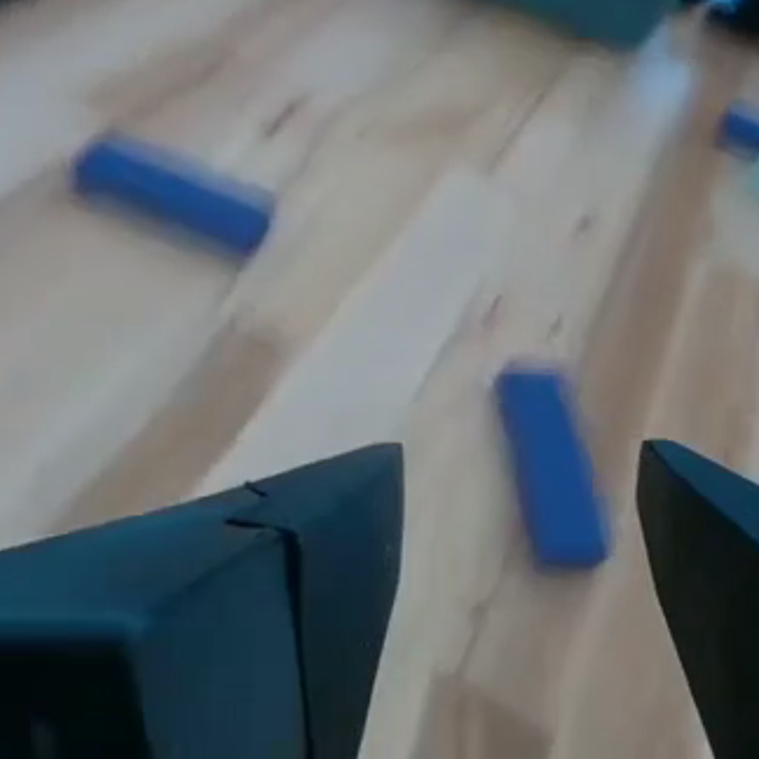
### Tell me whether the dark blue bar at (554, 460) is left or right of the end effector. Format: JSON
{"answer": "right"}

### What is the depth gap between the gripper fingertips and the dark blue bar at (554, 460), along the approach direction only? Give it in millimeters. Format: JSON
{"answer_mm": 138}

